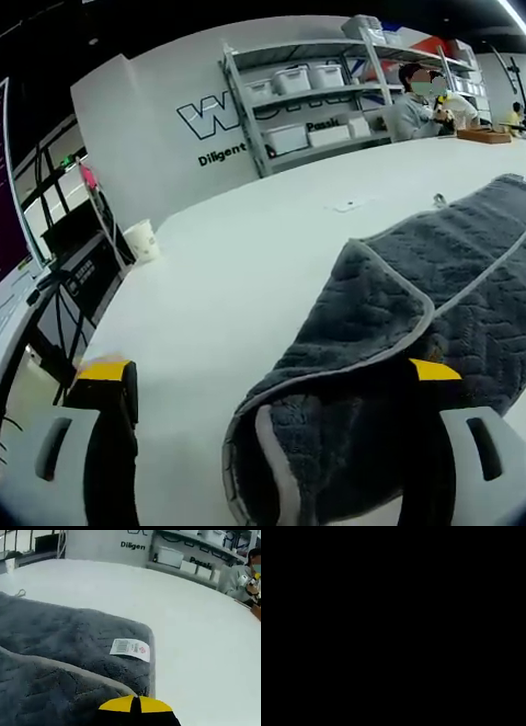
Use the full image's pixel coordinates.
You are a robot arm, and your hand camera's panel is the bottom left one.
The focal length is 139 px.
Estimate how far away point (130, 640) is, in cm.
18.7
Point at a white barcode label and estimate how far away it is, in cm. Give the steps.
Pixel: (130, 648)
Edges: (112, 644), (149, 652)
Apparent size = √((149 - 112)² + (652 - 644)²) = 38 px
Actual size ≈ 4.9 cm
Depth = focal length × actual size / apparent size = 139 × 4.9 / 38 = 17.9 cm
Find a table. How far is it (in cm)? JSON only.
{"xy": [228, 661], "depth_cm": 19.4}
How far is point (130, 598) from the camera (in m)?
0.333
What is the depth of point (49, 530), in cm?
251.1
